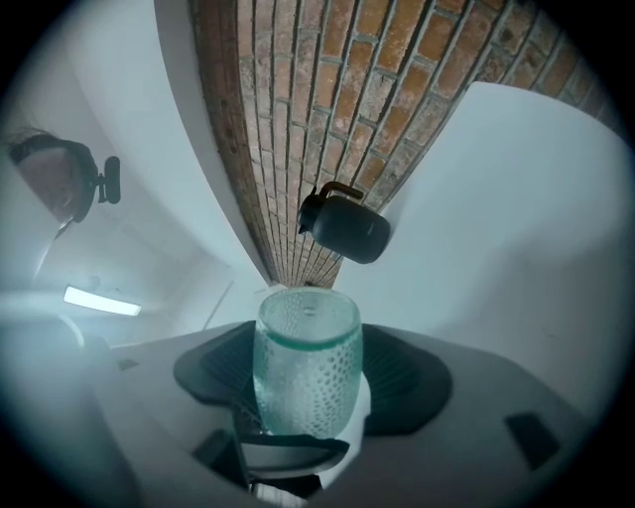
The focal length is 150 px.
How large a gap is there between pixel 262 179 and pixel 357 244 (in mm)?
511

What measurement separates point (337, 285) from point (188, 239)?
2.786 meters

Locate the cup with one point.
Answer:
(306, 371)

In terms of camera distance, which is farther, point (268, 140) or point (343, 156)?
point (268, 140)

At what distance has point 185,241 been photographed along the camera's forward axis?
2.138 metres

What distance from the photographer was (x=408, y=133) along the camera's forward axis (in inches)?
9.72

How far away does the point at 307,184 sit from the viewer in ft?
1.701

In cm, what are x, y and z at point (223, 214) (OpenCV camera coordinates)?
(-47.3, -20.9, 72.7)

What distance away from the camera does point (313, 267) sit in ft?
3.863

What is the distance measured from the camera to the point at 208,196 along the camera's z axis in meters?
0.623

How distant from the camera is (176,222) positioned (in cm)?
168.7

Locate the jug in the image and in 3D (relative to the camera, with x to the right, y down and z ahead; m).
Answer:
[341, 225], at (0.065, -0.061, 0.320)

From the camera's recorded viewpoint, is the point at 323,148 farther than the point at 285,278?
No

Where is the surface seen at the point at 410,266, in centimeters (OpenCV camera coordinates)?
(14.5, 1.9, 19.8)

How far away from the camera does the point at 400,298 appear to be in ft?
0.615

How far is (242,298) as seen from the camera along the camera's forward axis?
2402 millimetres

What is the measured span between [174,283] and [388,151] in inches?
133.42

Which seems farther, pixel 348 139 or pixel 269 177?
pixel 269 177

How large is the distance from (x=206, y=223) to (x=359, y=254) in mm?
1163
